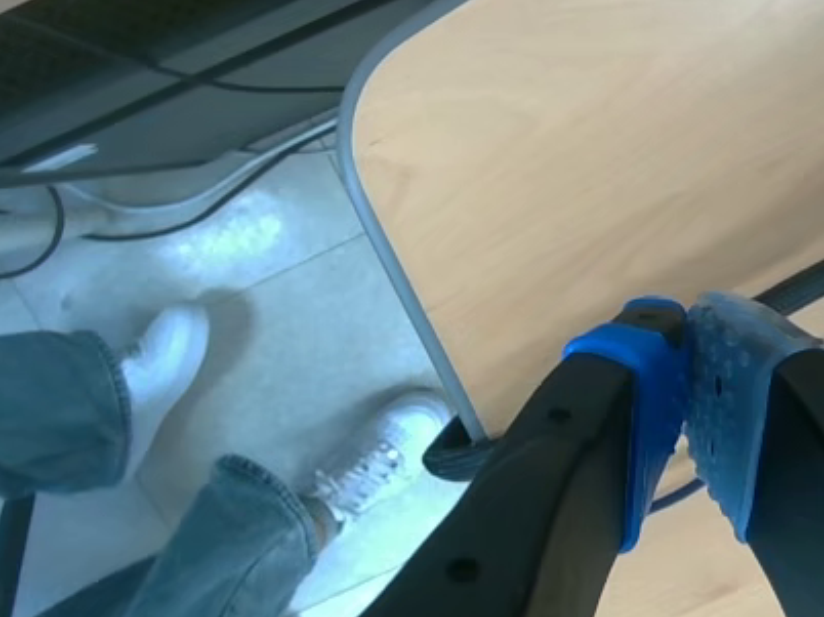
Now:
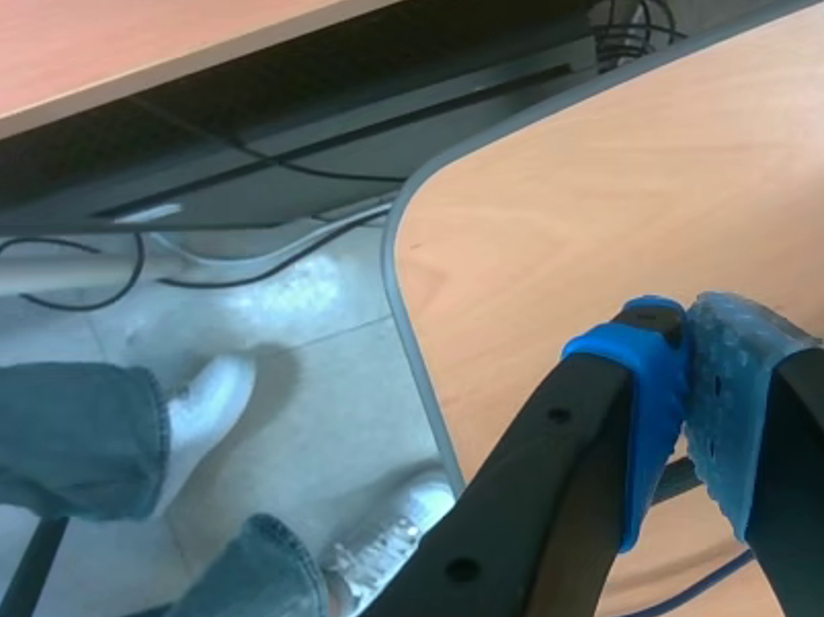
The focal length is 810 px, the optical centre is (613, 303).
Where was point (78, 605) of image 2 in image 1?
[59, 576]
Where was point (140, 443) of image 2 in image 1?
[98, 408]
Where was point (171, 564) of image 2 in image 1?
[149, 523]
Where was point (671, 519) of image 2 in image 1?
hidden
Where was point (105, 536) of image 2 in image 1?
[77, 505]
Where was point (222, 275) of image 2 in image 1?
[153, 223]
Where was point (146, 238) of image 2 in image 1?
[61, 191]
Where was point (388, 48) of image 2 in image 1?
out of view
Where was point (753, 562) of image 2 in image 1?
hidden
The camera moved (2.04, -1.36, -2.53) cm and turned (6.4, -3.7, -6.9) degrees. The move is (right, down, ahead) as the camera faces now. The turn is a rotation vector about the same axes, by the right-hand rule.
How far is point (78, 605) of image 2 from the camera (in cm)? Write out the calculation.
Match in image 1: (59, 576)
Lens distortion: small
Without the rotation = (59, 576) rotated by (-6.4, 3.7, 6.9) degrees = (79, 600)
Disparity in y = 600 - 605 = -5 px, too small to triangulate
Depth by eye ≈ 114.4 cm
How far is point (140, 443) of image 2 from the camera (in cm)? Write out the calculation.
Match in image 1: (98, 408)
Lens distortion: small
Without the rotation = (98, 408) rotated by (-6.4, 3.7, 6.9) degrees = (147, 437)
Disparity in x = 147 - 140 = 7 px, too small to triangulate
Depth by eye ≈ 96.1 cm
